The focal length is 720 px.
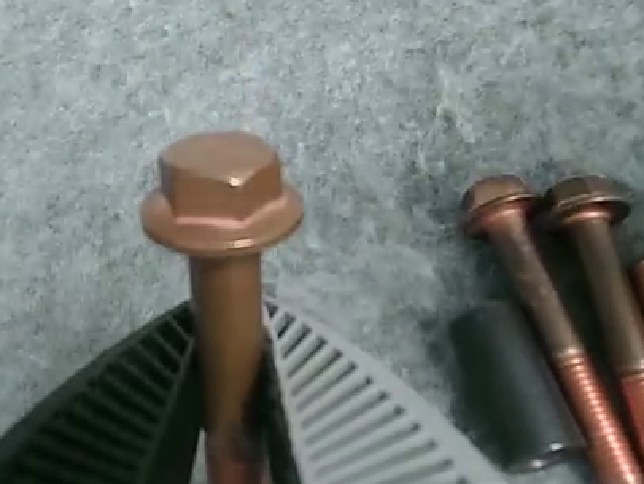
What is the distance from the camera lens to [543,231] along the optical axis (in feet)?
0.578

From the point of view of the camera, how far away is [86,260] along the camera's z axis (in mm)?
212

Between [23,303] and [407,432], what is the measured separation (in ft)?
0.505

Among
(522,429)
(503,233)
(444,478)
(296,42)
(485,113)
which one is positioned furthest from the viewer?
(296,42)

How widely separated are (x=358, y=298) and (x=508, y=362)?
42 mm

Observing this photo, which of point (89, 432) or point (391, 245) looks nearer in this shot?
point (89, 432)

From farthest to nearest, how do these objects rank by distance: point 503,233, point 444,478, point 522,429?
point 503,233 → point 522,429 → point 444,478

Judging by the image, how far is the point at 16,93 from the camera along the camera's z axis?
0.255 metres

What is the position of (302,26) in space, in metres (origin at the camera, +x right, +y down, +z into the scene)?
(-0.006, -0.071, 0.234)

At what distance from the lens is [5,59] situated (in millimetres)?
266

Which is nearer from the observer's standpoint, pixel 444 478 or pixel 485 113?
pixel 444 478

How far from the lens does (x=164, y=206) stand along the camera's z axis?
0.101 metres

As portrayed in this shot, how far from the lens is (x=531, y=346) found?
16.1 cm

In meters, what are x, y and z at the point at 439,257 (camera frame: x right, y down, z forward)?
(0.029, 0.004, 0.185)

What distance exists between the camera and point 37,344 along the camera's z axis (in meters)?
0.202

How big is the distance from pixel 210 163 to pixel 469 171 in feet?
0.365

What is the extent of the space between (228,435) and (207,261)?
0.033 metres

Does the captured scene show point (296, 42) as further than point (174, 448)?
Yes

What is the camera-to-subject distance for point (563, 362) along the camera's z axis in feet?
0.529

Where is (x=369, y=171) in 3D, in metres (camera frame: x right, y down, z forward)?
(0.013, -0.020, 0.202)

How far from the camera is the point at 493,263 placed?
0.597ft
